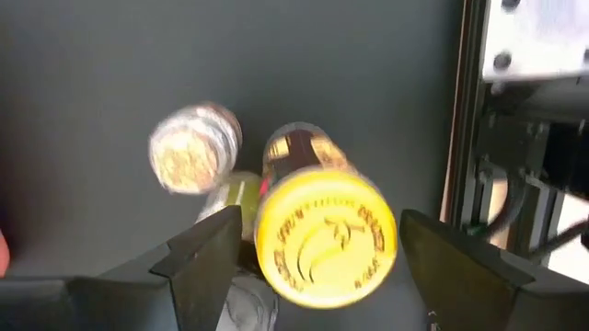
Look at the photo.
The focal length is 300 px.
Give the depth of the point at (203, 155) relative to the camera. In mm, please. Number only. 140
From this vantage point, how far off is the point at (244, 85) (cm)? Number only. 18.6
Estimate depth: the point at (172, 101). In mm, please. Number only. 187
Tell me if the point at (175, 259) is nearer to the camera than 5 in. yes
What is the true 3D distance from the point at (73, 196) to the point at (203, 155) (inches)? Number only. 5.0
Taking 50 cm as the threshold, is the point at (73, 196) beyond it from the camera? no
